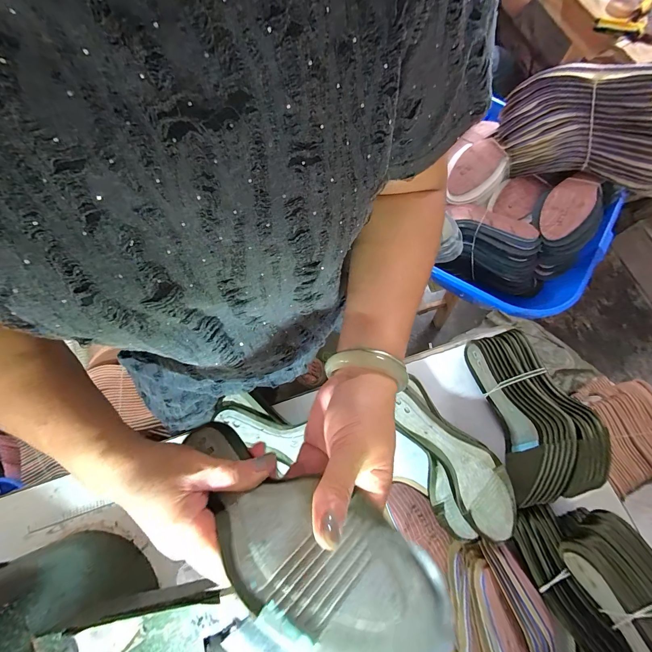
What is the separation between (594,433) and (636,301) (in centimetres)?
149.9

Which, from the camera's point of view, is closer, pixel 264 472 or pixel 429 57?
pixel 429 57

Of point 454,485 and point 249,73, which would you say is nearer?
point 249,73

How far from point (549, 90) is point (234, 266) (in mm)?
718

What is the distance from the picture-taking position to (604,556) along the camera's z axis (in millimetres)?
378

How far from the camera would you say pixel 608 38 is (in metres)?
0.99

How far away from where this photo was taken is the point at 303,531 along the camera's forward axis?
18.7 centimetres

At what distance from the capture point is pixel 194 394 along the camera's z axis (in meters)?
0.48

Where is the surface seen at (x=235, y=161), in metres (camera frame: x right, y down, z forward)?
(-0.046, -0.083, 0.159)

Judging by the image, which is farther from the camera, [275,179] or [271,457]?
[271,457]

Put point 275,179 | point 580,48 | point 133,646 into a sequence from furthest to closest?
point 580,48
point 133,646
point 275,179

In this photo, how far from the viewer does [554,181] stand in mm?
650

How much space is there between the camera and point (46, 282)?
154 millimetres

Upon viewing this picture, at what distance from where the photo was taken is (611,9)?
3.388ft

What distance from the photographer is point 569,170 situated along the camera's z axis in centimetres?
63.2

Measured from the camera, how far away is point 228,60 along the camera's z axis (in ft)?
0.44

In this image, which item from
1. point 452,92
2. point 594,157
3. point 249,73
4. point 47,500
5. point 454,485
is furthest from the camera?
point 594,157

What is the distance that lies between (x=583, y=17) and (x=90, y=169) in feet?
5.38

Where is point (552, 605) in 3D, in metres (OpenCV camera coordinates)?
(0.296, 0.365, 0.409)

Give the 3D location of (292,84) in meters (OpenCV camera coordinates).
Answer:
(-0.015, -0.108, 0.141)

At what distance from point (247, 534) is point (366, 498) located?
0.08 metres

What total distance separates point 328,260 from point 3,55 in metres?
0.17

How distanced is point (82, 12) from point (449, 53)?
0.18 m
